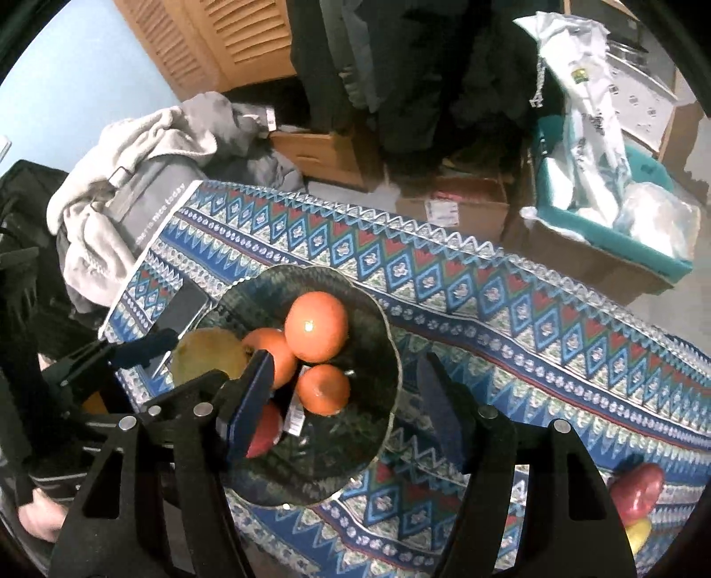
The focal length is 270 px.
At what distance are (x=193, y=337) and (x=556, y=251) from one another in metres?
0.497

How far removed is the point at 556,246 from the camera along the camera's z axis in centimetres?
33.6

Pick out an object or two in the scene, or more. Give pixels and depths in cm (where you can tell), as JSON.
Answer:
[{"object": "wooden box", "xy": [329, 155], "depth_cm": 75.5}, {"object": "desk", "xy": [510, 289], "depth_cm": 22.4}, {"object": "pale blue wall", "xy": [66, 66]}]

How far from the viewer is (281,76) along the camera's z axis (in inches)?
21.23

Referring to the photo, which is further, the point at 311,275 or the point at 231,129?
the point at 231,129

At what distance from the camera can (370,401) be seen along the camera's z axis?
0.239m

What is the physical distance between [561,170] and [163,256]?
72.3 cm

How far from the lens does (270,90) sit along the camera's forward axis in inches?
29.93

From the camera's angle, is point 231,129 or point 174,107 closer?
point 174,107

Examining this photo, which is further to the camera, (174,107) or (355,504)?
(174,107)

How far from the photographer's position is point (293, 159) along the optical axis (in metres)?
0.848

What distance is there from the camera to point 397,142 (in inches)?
17.04

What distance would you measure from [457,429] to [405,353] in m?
0.186

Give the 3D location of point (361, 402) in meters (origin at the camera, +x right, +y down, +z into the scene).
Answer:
(0.017, 0.108, 0.241)

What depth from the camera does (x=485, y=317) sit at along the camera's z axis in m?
0.220

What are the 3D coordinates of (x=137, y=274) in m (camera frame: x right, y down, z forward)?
(-0.396, -0.026, 0.416)

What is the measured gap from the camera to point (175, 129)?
451 millimetres

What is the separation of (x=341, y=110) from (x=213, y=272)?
0.398 meters
